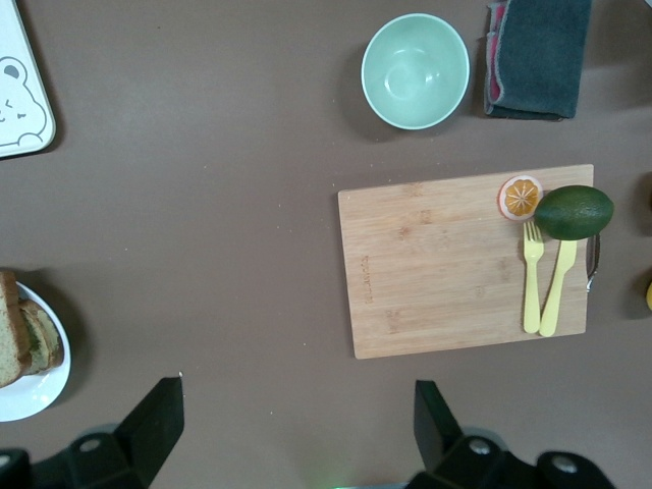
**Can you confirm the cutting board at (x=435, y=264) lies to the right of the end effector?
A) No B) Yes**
B)

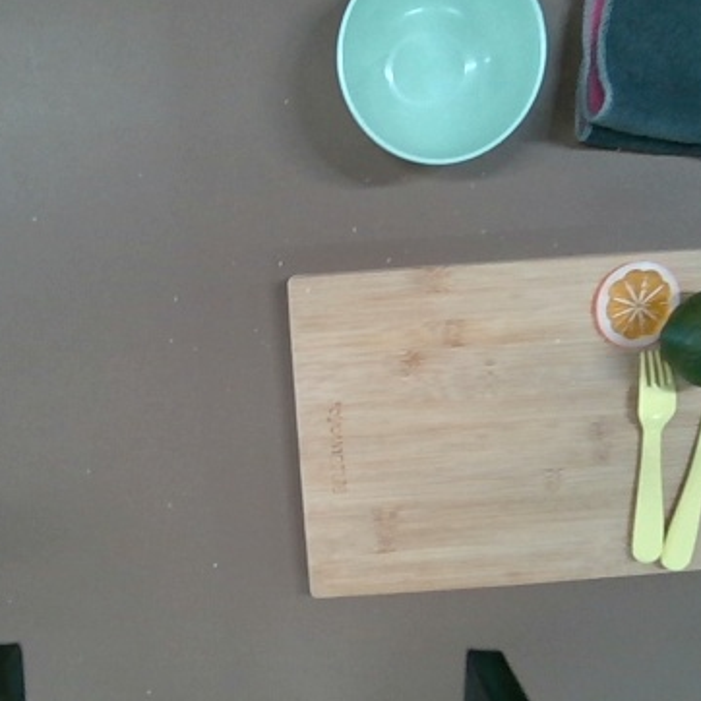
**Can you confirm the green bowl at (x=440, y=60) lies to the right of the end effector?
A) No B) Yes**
B)

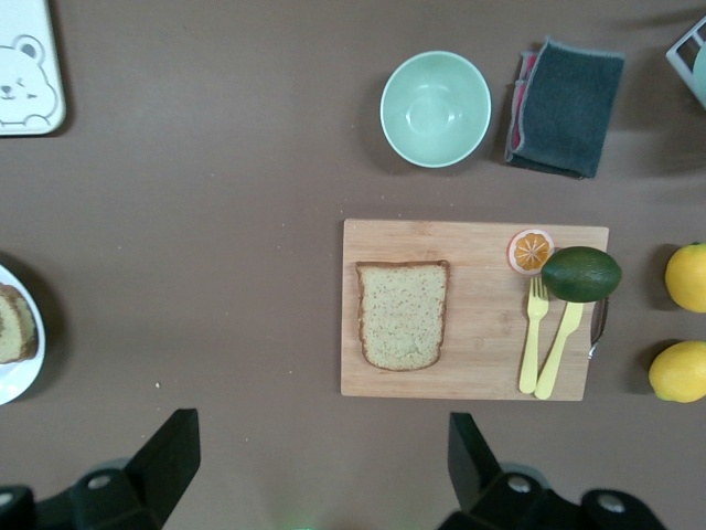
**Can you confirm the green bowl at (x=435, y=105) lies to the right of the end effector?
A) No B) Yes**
B)

